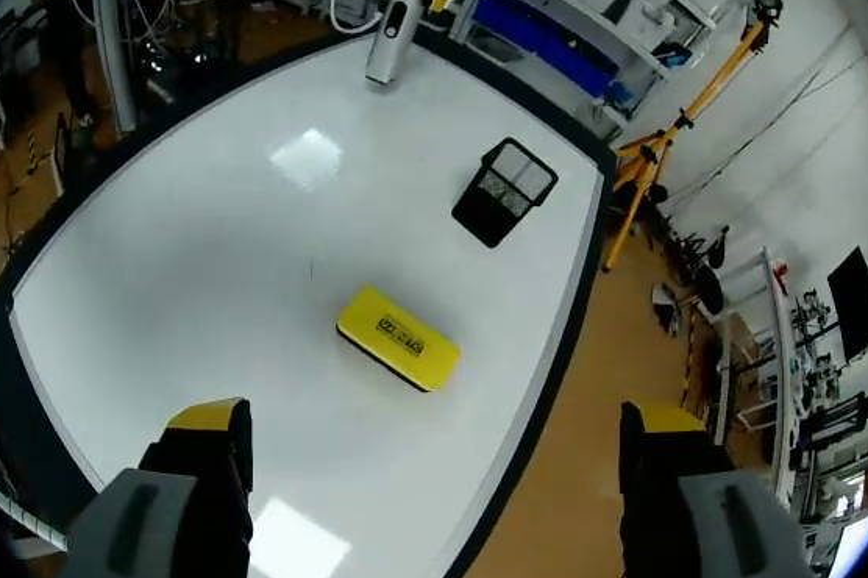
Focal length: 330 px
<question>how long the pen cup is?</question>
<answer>Physically, the pen cup is about 12.2 centimeters in length.</answer>
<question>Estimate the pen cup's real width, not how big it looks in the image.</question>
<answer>The pen cup is roughly 7.1 centimeters across.</answer>
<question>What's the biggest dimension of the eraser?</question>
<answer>The true length of the eraser, not its pixel size, is 10.8 centimeters.</answer>
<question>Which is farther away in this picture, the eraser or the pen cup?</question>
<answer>From the camera's viewpoint, the farther of the eraser and the pen cup is the pen cup.</answer>
